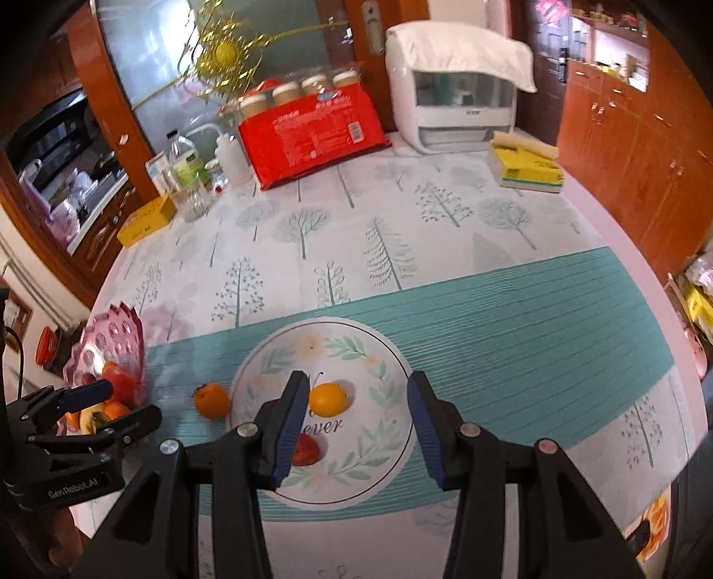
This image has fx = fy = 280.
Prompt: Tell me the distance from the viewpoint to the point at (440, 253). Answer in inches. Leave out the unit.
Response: 13.3

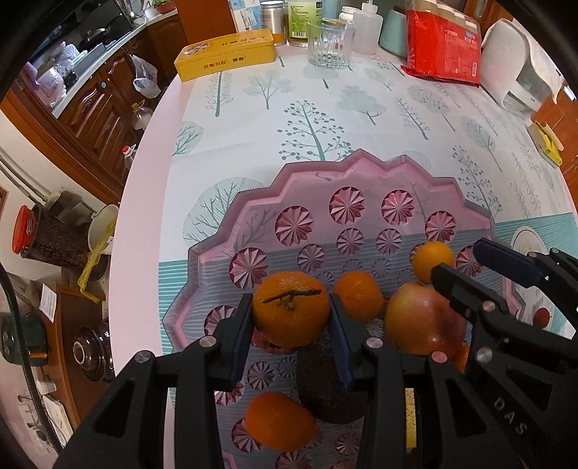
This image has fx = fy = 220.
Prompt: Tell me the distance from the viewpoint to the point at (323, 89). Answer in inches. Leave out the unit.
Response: 10.5

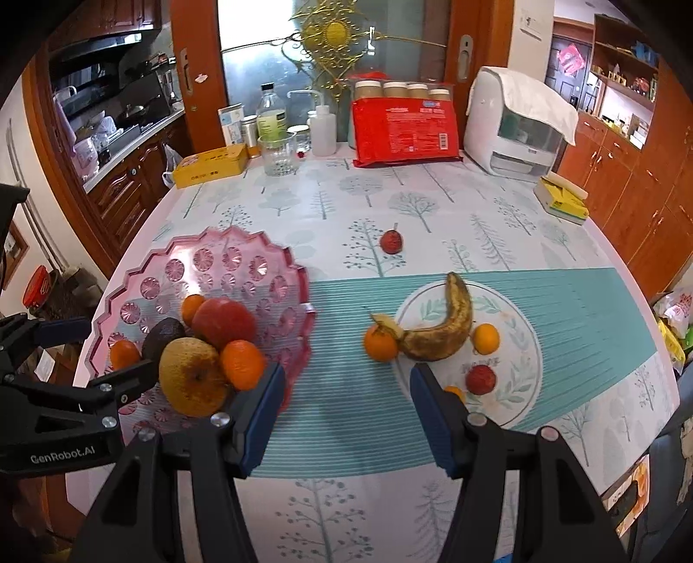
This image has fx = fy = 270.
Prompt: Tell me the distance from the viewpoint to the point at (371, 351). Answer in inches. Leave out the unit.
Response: 10.0

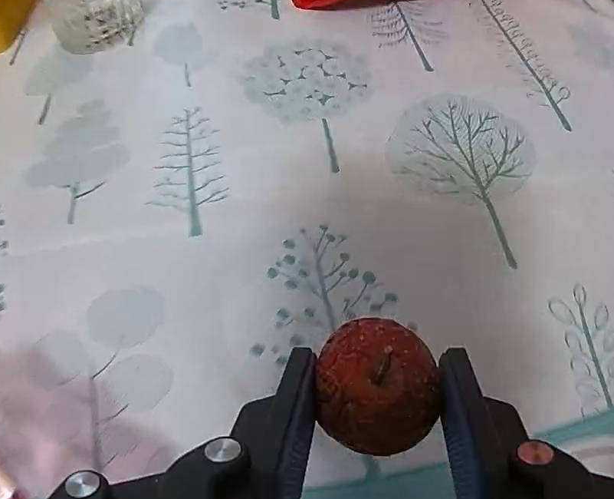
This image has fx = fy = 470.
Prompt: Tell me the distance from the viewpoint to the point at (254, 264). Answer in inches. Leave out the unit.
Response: 9.4

